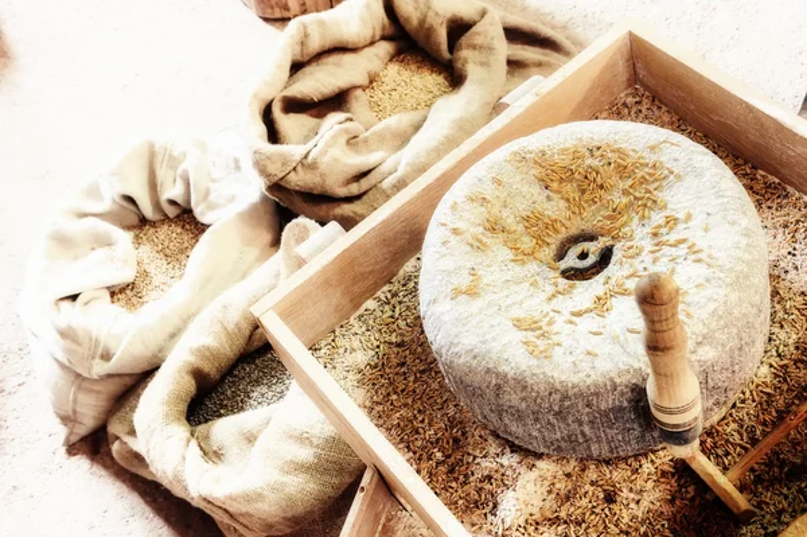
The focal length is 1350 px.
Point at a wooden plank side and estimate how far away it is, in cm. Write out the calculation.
Location: (424, 194)
Opposite edges: (284, 320), (628, 41)
Apparent size = sqrt((628 - 284)^2 + (320 - 41)^2) = 443 px
Physical size: about 54.9 cm
Depth = focal length * physical size / apparent size = 1350 * 54.9 / 443 = 167.3 cm
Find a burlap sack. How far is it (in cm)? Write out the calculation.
Location: (106, 261)
Opposite edges: (45, 385), (238, 143)
Apparent size = sqrt((238 - 45)^2 + (385 - 143)^2) = 310 px
Physical size: about 45.8 cm
Depth = focal length * physical size / apparent size = 1350 * 45.8 / 310 = 199.5 cm
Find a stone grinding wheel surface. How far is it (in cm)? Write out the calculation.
Location: (592, 342)
Opposite edges: (431, 342), (764, 248)
Apparent size = sqrt((764 - 431)^2 + (342 - 248)^2) = 346 px
Physical size: about 37.3 cm
Depth = focal length * physical size / apparent size = 1350 * 37.3 / 346 = 145.5 cm
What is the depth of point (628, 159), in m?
1.534
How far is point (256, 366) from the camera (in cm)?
190.0
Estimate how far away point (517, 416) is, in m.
1.456
